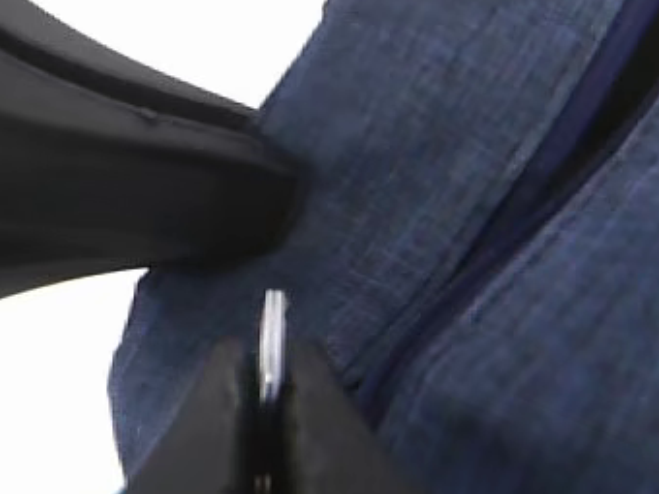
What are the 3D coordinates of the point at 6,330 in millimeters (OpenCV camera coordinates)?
(-144, 37, 418)

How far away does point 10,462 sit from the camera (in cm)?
39.3

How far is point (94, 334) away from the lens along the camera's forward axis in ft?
1.32

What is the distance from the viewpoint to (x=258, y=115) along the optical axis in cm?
19.9

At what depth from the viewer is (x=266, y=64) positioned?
45.0cm

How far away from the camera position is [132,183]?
0.19 metres

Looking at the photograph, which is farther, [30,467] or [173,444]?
[30,467]

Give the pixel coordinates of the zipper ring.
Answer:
[270, 326]

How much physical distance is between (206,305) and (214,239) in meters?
0.01

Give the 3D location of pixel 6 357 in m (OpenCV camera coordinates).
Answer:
(-0.142, 0.049, 0.413)

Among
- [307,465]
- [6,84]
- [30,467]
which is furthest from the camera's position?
[30,467]

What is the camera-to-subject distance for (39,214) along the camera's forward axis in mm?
196

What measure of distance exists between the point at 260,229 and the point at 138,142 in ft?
0.10

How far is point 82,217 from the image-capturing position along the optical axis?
196 millimetres

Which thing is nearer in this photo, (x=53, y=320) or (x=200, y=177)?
(x=200, y=177)

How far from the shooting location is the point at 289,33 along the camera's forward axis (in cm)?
45.4

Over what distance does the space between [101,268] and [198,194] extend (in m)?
0.03

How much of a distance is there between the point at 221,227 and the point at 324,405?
3.92 inches
